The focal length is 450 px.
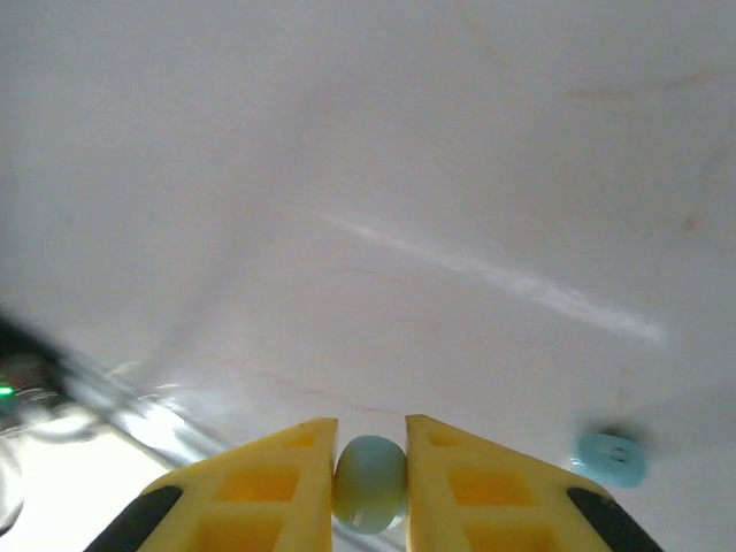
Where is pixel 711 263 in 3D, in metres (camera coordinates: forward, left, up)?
(0.114, -0.089, 0.003)

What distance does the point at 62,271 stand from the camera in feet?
0.858

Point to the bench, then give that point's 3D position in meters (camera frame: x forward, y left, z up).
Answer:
[345, 173], at (0.151, 0.006, 0.034)

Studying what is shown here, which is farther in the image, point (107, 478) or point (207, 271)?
point (107, 478)

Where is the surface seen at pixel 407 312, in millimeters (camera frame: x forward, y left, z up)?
(163, -16, -14)

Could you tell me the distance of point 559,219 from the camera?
0.126 metres

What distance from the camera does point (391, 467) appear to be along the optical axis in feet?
0.278

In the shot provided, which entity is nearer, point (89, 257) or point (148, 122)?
point (148, 122)

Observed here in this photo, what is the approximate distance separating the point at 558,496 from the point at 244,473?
0.046 metres

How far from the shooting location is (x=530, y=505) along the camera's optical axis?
59mm

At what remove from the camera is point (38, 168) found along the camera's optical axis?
0.229 meters

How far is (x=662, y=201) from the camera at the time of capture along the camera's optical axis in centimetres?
11.3

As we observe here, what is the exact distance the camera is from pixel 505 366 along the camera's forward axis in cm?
15.4

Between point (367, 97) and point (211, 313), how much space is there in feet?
0.425

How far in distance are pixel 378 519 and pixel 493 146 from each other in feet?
0.321

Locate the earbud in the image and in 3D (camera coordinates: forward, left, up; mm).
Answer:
(369,483), at (83, -1, -39)

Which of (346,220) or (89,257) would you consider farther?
(89,257)

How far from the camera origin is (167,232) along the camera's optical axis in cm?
20.4

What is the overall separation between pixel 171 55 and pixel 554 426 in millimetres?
189
